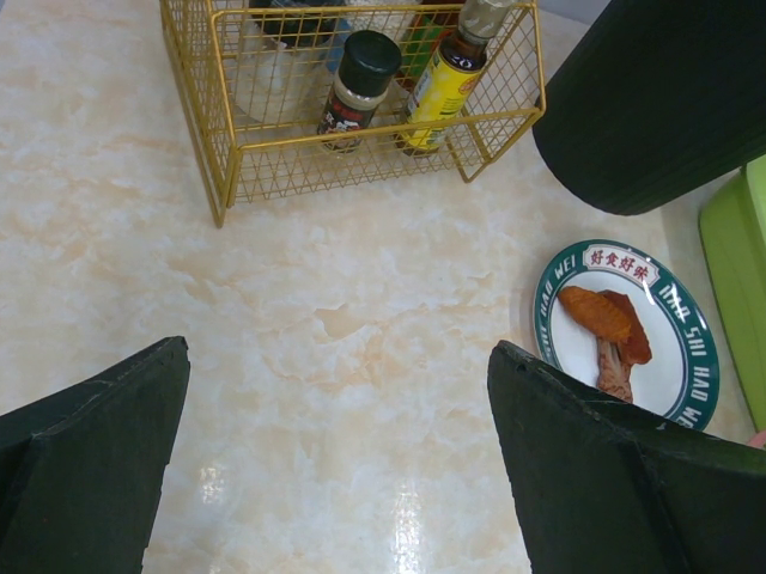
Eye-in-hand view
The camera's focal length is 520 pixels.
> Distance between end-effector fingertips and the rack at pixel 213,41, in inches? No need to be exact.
10 inches
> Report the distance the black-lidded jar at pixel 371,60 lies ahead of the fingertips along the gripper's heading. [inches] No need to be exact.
10 inches
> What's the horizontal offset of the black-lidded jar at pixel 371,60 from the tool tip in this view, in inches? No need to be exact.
1 inch right
